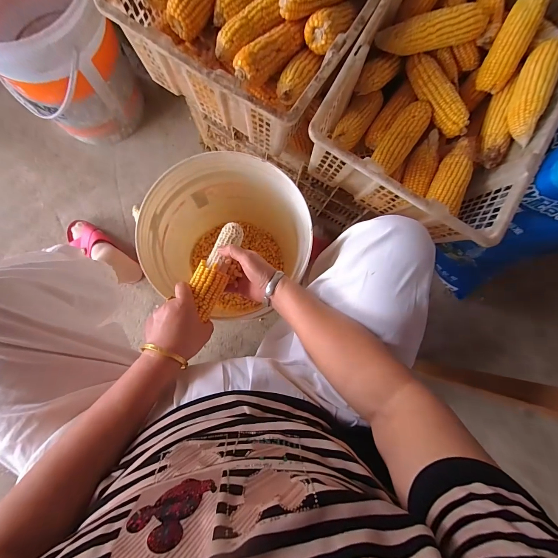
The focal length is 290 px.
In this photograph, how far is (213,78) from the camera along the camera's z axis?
1.385 feet

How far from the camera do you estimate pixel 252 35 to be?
0.457 metres

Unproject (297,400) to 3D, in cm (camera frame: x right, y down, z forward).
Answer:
(2.4, 15.5, 37.0)

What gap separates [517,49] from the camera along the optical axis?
49.6cm

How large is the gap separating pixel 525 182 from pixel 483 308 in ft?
1.988

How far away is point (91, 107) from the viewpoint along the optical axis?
69.2 centimetres

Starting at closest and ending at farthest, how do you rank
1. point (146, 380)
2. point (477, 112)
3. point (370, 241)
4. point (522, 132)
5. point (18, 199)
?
point (146, 380)
point (370, 241)
point (522, 132)
point (477, 112)
point (18, 199)

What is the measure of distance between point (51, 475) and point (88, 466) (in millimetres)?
31

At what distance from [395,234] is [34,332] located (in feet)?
1.682

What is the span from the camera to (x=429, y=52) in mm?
534

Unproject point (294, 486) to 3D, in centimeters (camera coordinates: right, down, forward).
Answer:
(1.1, 14.5, 20.3)

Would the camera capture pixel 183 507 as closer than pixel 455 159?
Yes

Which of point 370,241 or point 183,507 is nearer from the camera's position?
point 183,507

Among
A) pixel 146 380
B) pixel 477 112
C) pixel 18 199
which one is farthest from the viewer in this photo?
pixel 18 199

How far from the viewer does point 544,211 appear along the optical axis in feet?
1.657

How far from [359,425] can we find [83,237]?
0.812 m

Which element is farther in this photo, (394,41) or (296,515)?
(394,41)

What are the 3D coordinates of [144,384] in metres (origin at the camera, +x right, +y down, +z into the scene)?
(-0.162, 0.127, 0.349)

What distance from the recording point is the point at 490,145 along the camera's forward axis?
52.8cm

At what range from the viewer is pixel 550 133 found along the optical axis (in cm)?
47.0

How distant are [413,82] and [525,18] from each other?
175mm

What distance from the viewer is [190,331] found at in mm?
401

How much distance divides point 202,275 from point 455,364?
933 millimetres
